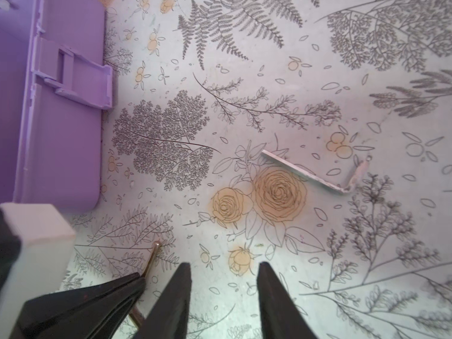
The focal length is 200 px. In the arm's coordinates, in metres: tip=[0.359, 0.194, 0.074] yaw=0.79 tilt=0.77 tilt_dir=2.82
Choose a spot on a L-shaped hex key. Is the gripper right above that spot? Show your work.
L-shaped hex key: pixel (304, 173)
Spot straight below the gripper: (254, 249)
Error right in the image ≈ 0.038 m
Error up in the image ≈ 0.051 m
Image right, in the arm's axes = (cos(yaw), sin(yaw)) = (cos(0.79), sin(0.79)) = (0.704, 0.710)
Image up, in the arm's axes = (-sin(yaw), cos(yaw)) = (-0.710, 0.704)
Move = error right × image right + error up × image up = 0.038 × (0.704, 0.710) + 0.051 × (-0.710, 0.704) = (-0.009, 0.063) m
New position = tip + move = (0.359, 0.194) + (-0.009, 0.063) = (0.350, 0.257) m
Distance to move = √((-0.009)² + 0.063²) = 0.064 m
Lined up (within 0.02 m)? 0.064 ≥ 0.02, so no
